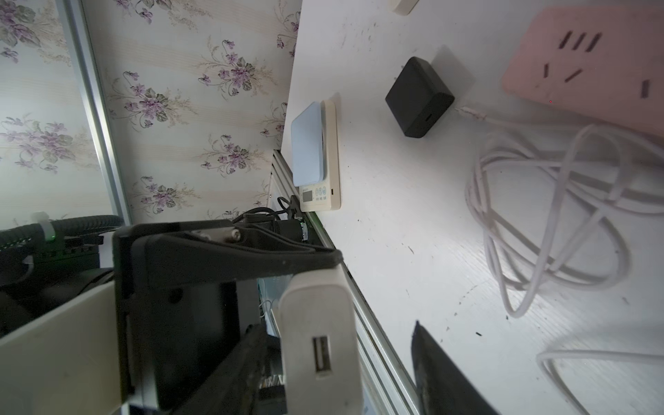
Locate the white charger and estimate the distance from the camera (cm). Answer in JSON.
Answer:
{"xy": [315, 305], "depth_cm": 8.0}

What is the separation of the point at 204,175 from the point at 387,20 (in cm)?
59.6

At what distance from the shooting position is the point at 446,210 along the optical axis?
22.1 cm

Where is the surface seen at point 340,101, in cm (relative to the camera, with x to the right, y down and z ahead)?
(1.1, -15.7, 37.4)

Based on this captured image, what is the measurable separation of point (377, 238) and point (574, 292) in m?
0.189

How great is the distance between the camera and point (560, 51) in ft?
0.423

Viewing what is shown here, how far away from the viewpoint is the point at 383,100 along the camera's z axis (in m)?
0.289

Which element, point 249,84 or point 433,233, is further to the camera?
point 249,84

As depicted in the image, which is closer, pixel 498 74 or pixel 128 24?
pixel 498 74

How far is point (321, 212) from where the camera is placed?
0.451 meters

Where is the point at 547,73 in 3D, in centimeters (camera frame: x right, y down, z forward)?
(12.3, -7.2, 13.5)

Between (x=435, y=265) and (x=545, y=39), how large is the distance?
17.8 cm

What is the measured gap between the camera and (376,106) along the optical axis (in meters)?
0.300

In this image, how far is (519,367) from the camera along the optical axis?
175mm

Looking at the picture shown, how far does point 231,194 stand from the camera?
2.405 ft

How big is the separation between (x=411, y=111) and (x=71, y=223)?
0.285 m

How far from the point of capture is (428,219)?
240 millimetres

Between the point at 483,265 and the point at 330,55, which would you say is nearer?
the point at 483,265
